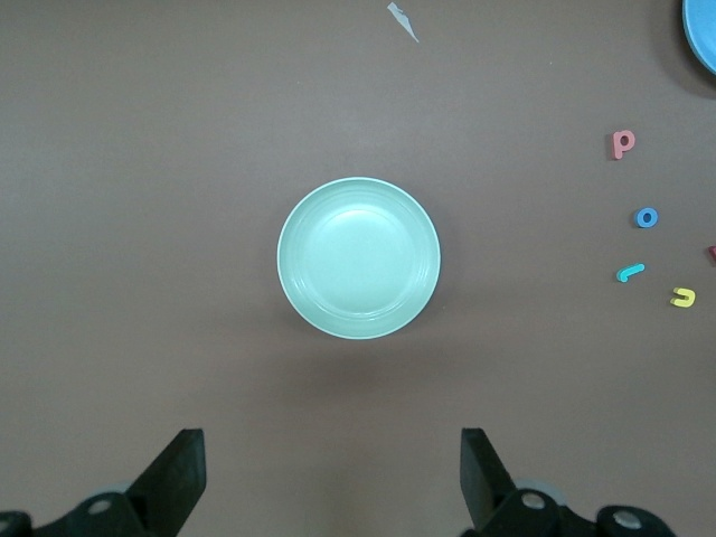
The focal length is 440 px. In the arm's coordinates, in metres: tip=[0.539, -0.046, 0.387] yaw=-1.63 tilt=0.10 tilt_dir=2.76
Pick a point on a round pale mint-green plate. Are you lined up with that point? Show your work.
Round pale mint-green plate: at (359, 246)
Spot straight below the gripper: (362, 268)
Gap right in the picture ≈ -0.003 m
Gap up in the picture ≈ 0.027 m
Picture right, in the arm's axes = (cos(yaw), sin(yaw)) = (cos(-1.63), sin(-1.63)) = (-0.059, -0.998)
Picture up, in the arm's axes = (-sin(yaw), cos(yaw)) = (0.998, -0.059)
Move = gap right * picture right + gap up * picture up = -0.003 * (-0.059, -0.998) + 0.027 * (0.998, -0.059) = (0.027, 0.001) m
Target = tip + move = (0.539, -0.046) + (0.027, 0.001) = (0.566, -0.045) m
Length of the move = sqrt(0.027^2 + 0.001^2) = 0.027 m
Lined up (within 0.02 m)? 0.027 >= 0.02, so no
